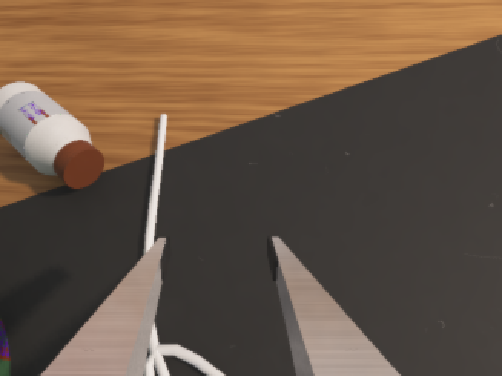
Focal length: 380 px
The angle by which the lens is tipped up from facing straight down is 31 deg.
